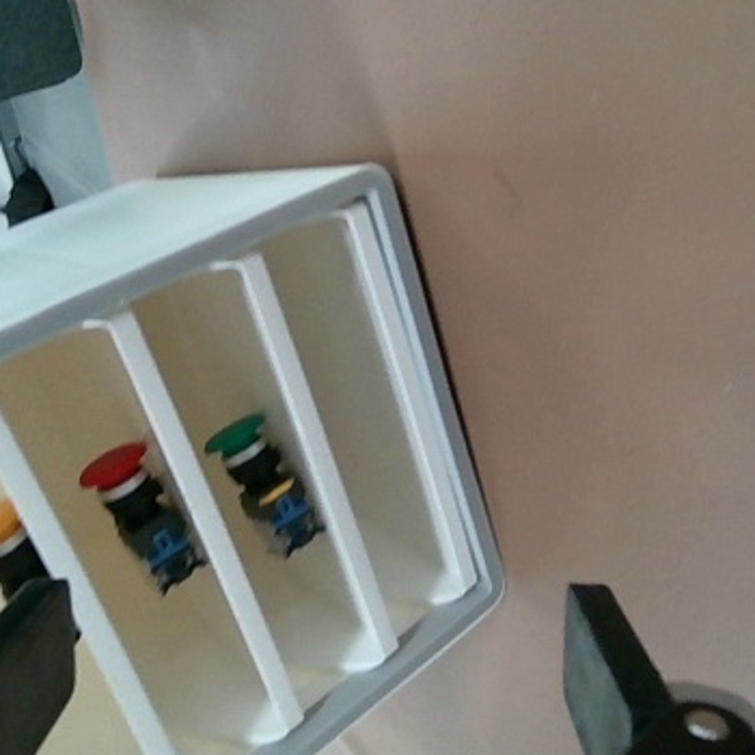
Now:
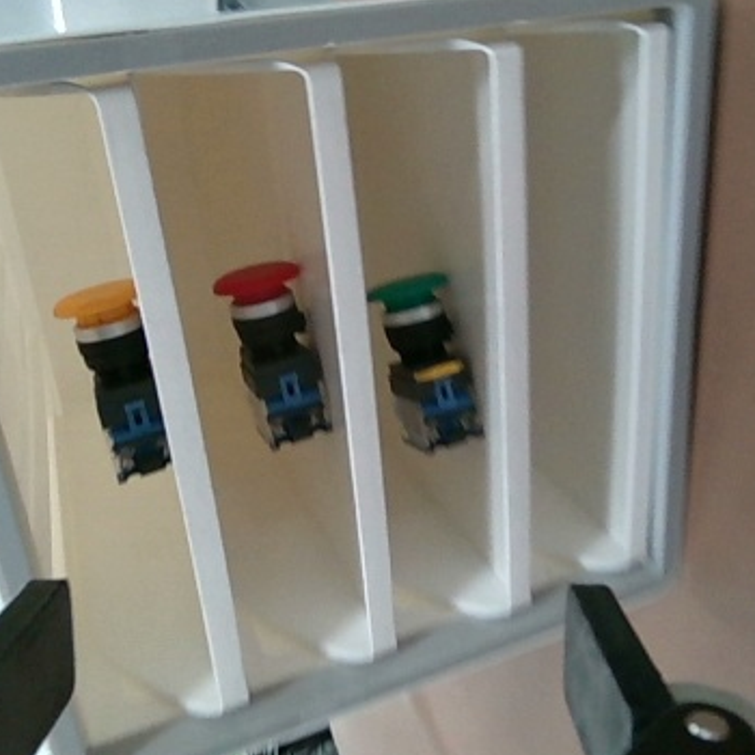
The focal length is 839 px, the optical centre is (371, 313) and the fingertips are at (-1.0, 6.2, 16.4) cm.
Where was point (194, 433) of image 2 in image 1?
[94, 604]
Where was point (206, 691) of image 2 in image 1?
out of view
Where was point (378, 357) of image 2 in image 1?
[224, 497]
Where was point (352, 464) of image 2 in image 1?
[225, 588]
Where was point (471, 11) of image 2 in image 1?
[216, 248]
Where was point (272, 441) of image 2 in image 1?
[160, 588]
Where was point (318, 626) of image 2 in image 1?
[239, 724]
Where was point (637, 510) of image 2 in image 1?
[459, 546]
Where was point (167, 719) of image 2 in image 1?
out of view
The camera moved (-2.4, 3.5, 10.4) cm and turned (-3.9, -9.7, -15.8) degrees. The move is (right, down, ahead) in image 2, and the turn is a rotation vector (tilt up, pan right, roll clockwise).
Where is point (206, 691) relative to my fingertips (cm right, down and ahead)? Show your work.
Match in image 1: out of view, so can't triangulate
Estimated depth ≈ 34.5 cm
Right of the camera ≈ -6.9 cm
Down from the camera ≈ 15.7 cm
From the fingertips = (right, down, depth) - fingertips = (-6.9, 15.7, 34.5) - (-1.0, 6.2, 16.4) = (-5.9, 9.5, 18.1) cm
Is that point where the fingertips would close? no
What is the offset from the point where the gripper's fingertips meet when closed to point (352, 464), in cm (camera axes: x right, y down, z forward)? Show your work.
Match in image 1: (225, 588)
Lens distortion: small
Without the rotation = (225, 588) rotated by (3.9, 9.7, 15.8) degrees = (309, 493)
Disparity in x = 309 - 352 = -43 px
Pixels from centre = 309 - 371 = -62 px
Depth = (focal length * move right - pixels from centre * move ahead) / disparity = (839 * (-2.4) - (-62) * 10.4) / (-43) = (-2013.6 - (-644.8)) / (-43) = -1368.8 / (-43) = 31.8 cm
Right of the camera = (x - centre x) * depth / focal length = (352 - 371) * 31.8 / 839 = -0.7 cm
Down from the camera = (y - centre y) * depth / focal length = (464 - 313) * 31.8 / 839 = 5.7 cm
From the fingertips = (right, down, depth) - fingertips = (-0.7, 5.7, 31.8) - (-1.0, 6.2, 16.4) = (0.3, -0.5, 15.4) cm
Is that point where the fingertips would close? no
